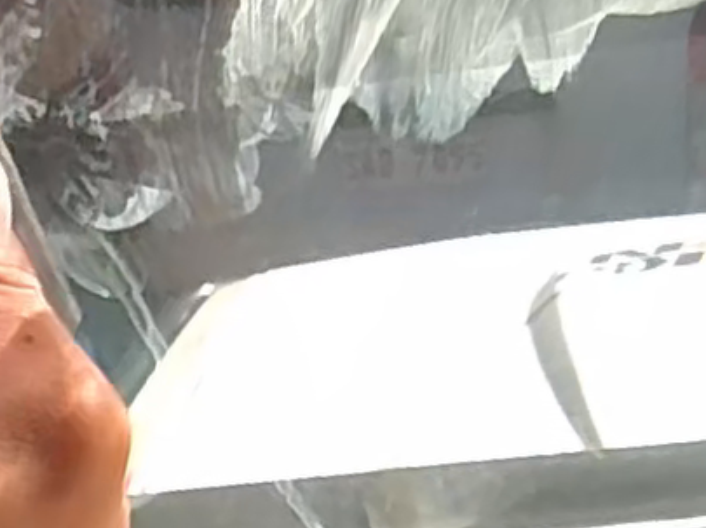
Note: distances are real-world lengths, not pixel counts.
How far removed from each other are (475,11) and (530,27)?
0.011 metres

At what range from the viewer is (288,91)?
0.695ft

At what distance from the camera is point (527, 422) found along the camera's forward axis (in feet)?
3.472

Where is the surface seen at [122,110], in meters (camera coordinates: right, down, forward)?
(-0.039, -0.026, 0.212)

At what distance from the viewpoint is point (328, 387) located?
1221 mm

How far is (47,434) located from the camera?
18.4 centimetres

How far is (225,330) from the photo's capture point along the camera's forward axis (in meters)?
1.412

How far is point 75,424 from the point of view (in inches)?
7.30

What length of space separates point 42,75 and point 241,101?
0.108ft

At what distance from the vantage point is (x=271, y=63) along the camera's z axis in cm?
20.6

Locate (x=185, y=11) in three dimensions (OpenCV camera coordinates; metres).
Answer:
(-0.026, -0.040, 0.196)

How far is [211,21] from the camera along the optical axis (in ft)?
0.650

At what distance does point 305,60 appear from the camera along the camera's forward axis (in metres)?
0.206

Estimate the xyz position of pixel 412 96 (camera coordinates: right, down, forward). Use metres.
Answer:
(0.011, -0.030, 0.216)

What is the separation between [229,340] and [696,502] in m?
0.864
